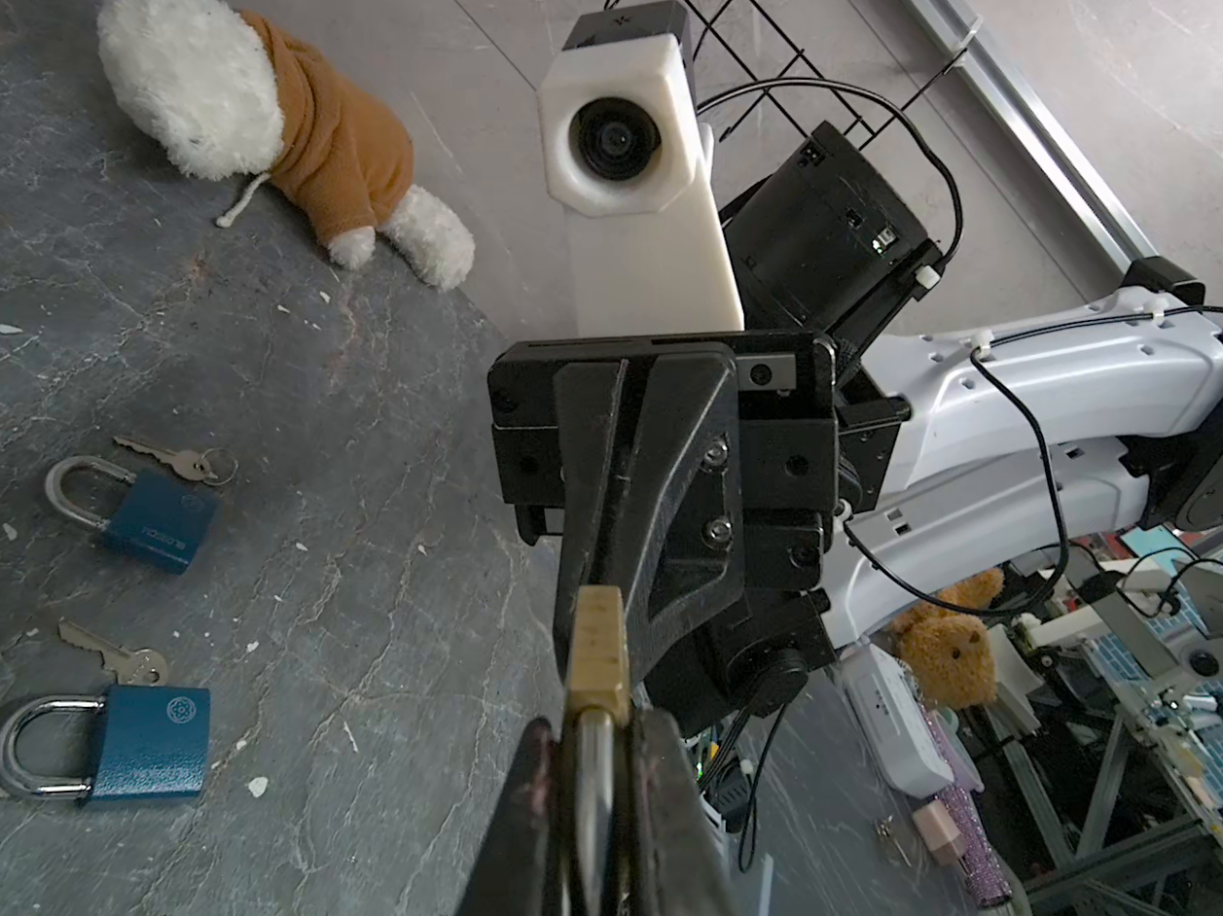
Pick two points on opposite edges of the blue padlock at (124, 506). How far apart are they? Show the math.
Real size ≈ 3.2 cm
Opposite edges: (109, 546), (138, 473)
Size in the image = √((138 − 109)² + (546 − 473)²) = 79 px
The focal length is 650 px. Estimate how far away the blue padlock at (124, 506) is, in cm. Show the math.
Depth = focal length × real size / size in the image = 650 × 3.2 / 79 = 26.3 cm
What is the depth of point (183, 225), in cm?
43.1
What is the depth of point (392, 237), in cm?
60.0
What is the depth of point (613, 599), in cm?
10.4
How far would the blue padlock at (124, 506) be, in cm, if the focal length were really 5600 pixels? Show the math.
Depth = focal length × real size / size in the image = 5600 × 3.2 / 79 = 226.8 cm
